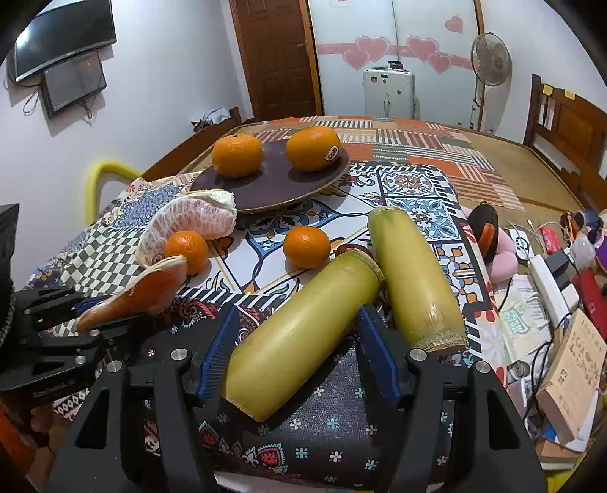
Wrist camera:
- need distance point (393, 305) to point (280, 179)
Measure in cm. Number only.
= 19.9
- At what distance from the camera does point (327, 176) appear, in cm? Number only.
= 24.3
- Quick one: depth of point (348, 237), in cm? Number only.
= 19.2
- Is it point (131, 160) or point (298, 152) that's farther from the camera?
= point (131, 160)
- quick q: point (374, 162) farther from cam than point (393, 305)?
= Yep.
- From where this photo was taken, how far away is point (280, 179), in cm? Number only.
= 26.6
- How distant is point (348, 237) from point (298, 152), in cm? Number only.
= 11.4
